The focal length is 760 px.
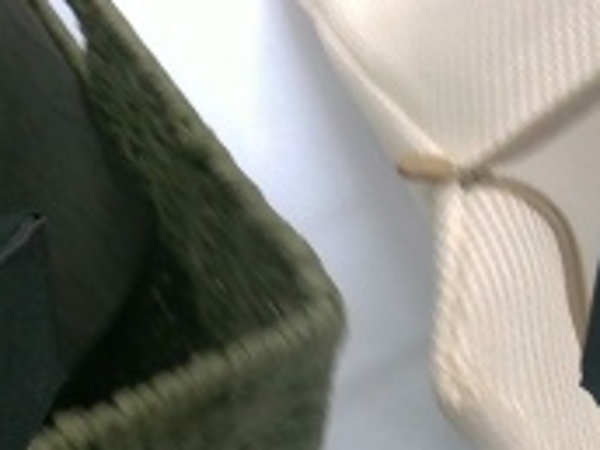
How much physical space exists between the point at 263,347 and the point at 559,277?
122 mm

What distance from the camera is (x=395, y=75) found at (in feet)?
0.97

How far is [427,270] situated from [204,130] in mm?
154

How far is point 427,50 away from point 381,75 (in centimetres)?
2.0

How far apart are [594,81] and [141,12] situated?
0.27 metres

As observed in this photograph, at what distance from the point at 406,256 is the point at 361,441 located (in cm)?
9.0

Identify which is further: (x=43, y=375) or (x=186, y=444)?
(x=186, y=444)

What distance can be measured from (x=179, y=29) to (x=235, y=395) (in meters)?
0.31

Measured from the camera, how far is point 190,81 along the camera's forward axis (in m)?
0.39

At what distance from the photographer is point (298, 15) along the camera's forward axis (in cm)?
44.1

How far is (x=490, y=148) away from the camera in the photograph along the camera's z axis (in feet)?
0.79

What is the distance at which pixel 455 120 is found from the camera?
0.26 m

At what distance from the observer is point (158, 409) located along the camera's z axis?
0.14m

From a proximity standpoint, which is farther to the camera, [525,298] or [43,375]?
[525,298]

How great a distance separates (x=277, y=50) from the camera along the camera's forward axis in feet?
1.37

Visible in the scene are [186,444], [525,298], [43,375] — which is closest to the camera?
[43,375]

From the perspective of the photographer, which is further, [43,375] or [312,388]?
[312,388]

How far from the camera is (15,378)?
3.48 inches

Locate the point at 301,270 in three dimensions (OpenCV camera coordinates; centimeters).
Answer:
(0.0, 1.0, 16.3)

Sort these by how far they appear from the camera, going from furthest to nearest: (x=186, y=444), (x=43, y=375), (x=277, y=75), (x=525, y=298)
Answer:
(x=277, y=75), (x=525, y=298), (x=186, y=444), (x=43, y=375)

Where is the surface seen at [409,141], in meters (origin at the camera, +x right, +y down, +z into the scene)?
(0.037, -0.028, 0.261)

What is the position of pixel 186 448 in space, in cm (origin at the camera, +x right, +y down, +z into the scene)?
(-2.4, 4.7, 15.7)

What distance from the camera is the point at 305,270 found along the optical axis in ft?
0.53
